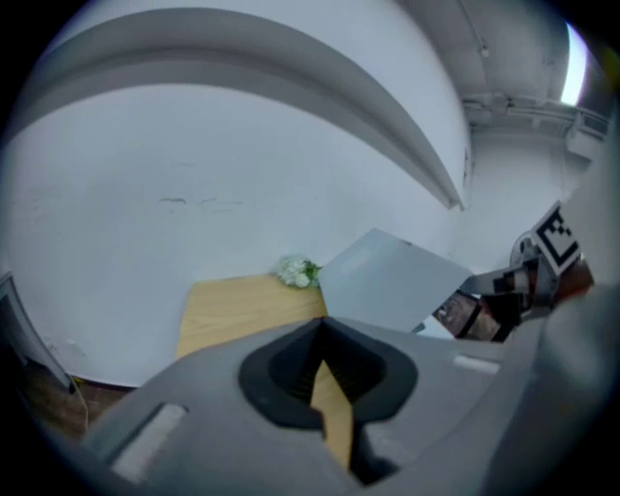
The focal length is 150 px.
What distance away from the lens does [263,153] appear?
0.399m

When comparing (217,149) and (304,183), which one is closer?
(217,149)

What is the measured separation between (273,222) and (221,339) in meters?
0.372

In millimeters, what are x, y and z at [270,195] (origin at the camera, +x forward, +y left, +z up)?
(453, 144, 170)

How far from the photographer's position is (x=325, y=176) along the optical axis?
0.531 metres

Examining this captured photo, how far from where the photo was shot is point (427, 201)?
3.605 ft

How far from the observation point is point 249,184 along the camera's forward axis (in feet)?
1.341

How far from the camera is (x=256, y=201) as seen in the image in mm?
435

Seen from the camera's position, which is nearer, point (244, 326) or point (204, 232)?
point (244, 326)

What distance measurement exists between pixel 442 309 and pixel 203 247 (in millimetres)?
2173

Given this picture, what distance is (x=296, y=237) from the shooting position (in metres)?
0.550

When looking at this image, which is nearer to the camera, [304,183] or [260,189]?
[260,189]

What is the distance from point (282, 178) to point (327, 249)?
0.348m

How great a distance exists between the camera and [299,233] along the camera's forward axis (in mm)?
550

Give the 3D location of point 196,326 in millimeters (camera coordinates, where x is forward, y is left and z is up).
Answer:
(255, 271, -183)

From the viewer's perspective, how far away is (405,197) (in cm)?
86.9

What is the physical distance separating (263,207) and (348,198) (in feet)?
1.211
